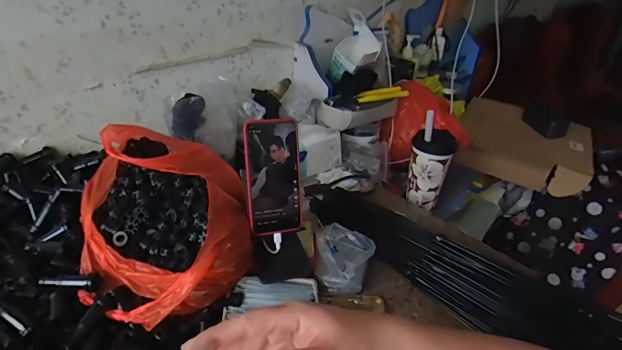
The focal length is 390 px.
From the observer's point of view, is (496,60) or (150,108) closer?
(150,108)

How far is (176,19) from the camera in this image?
738 mm

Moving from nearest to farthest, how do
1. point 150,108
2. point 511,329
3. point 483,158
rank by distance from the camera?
point 511,329, point 150,108, point 483,158

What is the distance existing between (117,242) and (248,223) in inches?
6.77

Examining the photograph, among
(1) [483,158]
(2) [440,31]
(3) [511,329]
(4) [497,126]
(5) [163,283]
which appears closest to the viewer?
(5) [163,283]

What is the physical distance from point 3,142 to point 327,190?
579 millimetres

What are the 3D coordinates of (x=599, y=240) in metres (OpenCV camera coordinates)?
(0.852, 0.195, 1.144)

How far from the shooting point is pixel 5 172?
2.011 feet

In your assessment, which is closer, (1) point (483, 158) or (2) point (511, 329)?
(2) point (511, 329)

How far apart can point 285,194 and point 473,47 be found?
41.42 inches

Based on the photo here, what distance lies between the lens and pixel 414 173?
2.665 feet

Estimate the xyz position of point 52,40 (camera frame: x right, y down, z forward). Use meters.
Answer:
(-0.416, -0.217, 0.619)

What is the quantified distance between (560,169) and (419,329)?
2.685ft

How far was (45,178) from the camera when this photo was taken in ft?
2.135

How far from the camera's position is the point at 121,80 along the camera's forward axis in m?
0.710

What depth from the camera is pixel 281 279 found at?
57.4cm

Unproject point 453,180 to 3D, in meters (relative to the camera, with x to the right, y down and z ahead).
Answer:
(0.415, 0.015, 1.125)

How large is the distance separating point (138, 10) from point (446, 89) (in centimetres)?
82.6

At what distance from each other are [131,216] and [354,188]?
1.534 feet

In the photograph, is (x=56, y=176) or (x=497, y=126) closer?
(x=56, y=176)

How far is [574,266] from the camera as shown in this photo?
47.26 inches

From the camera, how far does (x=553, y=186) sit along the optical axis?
0.930 meters

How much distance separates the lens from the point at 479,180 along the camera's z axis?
109.1 centimetres
